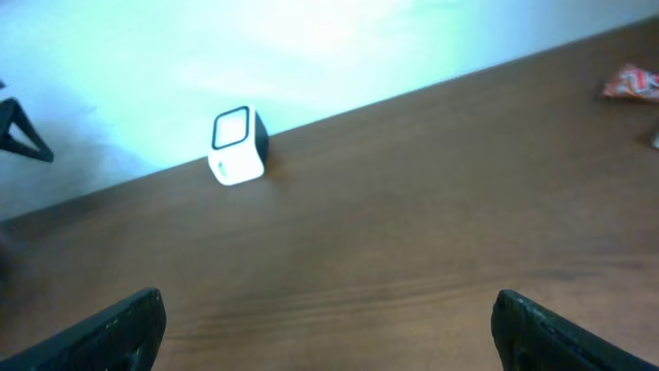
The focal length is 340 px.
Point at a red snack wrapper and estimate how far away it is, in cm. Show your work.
Position in the image: (634, 82)
Opposite edges: (630, 98), (633, 65)
Span in pixels = sqrt((633 - 630)^2 + (98 - 65)^2) = 33 px
Physical span ≈ 3.9 cm
Depth = focal length * physical span / span in pixels = 340 * 3.9 / 33 = 40.2 cm
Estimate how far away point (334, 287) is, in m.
0.361
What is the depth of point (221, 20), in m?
0.559
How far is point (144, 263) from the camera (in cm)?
51.2
